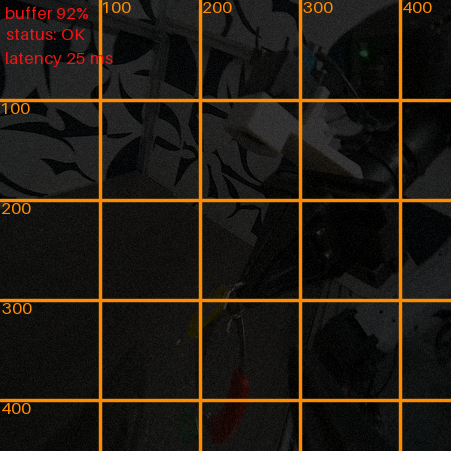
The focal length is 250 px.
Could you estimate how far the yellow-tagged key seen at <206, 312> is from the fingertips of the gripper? Around 3.4 inches to the yellow-tagged key seen at <206, 312>.
